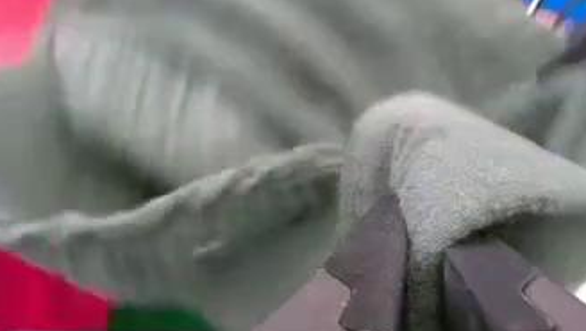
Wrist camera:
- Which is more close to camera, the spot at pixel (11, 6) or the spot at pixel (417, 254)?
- The spot at pixel (417, 254).
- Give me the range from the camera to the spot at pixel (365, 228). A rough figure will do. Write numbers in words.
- Four inches.
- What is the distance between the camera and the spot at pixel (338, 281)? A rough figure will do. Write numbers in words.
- Three inches.
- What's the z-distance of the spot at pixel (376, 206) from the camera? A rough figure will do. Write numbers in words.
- Four inches.
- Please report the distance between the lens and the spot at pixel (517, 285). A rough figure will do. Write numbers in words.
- Three inches.
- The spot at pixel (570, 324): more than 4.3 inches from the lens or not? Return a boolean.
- False
